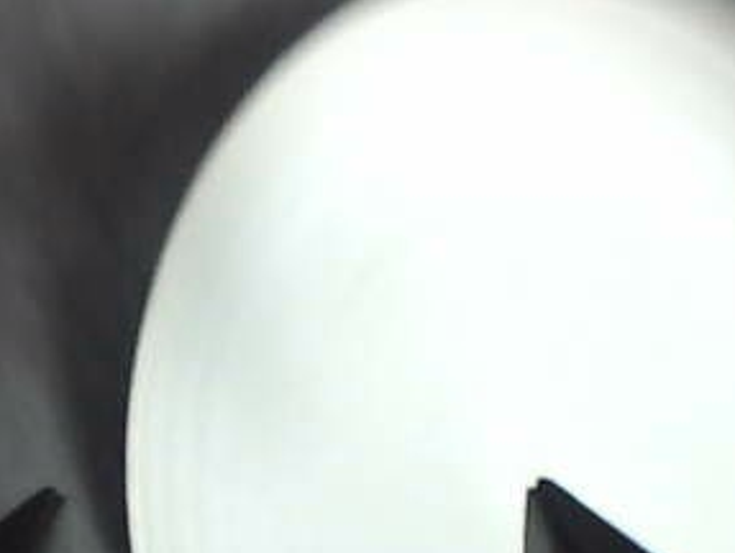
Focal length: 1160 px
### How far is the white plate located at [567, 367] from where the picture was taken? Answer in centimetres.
The depth is 27.0 centimetres.

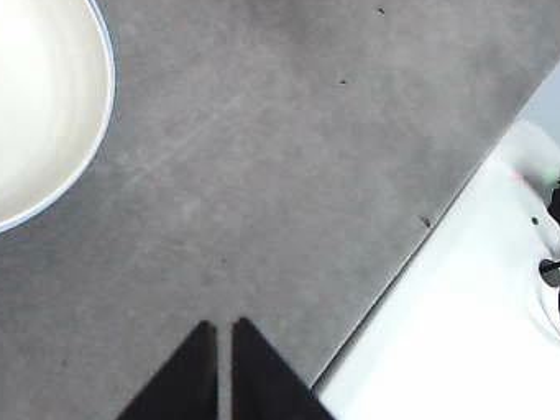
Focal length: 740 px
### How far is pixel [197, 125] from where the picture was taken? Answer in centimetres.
The depth is 42.4 centimetres.

